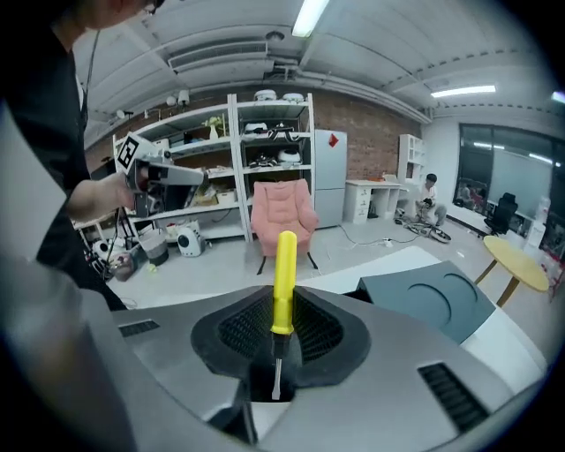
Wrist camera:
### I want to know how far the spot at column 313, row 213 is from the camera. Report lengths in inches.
48.6 in

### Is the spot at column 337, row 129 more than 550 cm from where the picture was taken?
no

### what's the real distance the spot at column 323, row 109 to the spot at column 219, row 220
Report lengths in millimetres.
2877 mm

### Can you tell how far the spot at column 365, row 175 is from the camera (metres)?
2.665 m

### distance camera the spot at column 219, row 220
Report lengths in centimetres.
228.4 cm

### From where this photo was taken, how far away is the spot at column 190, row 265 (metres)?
1.510 m

